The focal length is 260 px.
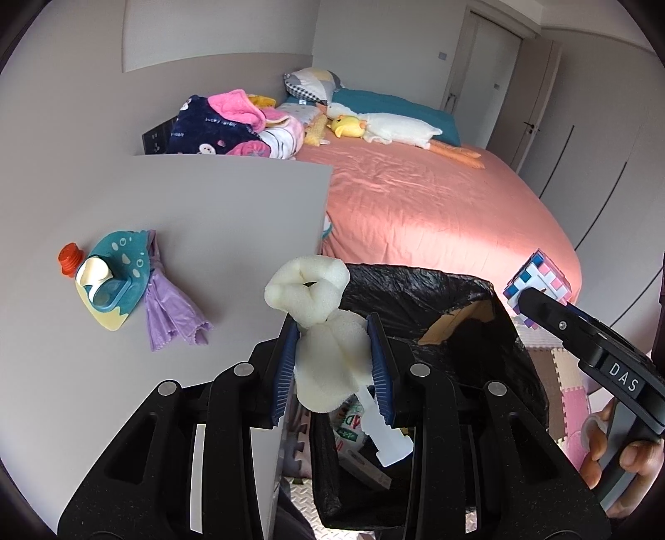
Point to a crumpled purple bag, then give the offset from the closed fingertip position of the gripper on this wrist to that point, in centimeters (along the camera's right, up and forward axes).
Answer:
[168, 303], offset (-14.3, 0.1, 5.7)

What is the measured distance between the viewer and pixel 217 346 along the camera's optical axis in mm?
198

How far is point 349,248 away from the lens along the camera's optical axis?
0.93 metres

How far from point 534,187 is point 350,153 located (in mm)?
2121

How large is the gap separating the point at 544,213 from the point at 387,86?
2.14 meters

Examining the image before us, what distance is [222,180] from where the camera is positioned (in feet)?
1.24

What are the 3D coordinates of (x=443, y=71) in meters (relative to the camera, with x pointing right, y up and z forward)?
(1.242, 2.197, 2.094)

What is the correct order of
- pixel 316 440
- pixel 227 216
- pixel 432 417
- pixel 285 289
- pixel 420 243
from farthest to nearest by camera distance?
pixel 420 243 > pixel 227 216 > pixel 316 440 > pixel 285 289 > pixel 432 417

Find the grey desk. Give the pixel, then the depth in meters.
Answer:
[187, 216], 0.306 meters

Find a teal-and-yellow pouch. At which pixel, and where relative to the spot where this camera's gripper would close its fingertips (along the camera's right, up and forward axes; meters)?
(114,278), offset (-0.204, 0.022, 0.043)

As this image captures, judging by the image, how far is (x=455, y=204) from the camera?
3.379 feet

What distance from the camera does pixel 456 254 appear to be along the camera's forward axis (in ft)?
3.02

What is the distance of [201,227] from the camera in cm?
29.6

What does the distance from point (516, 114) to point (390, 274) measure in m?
3.03

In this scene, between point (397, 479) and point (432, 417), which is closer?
point (432, 417)

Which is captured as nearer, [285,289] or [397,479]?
[285,289]

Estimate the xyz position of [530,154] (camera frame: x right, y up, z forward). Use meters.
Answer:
(2.088, 1.174, 1.950)

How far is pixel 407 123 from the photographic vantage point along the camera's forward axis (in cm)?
140.4

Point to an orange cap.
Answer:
(70,258)

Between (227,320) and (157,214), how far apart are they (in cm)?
21.7

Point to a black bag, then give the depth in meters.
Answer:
[437,299], 0.440 meters

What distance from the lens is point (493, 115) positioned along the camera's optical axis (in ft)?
10.08
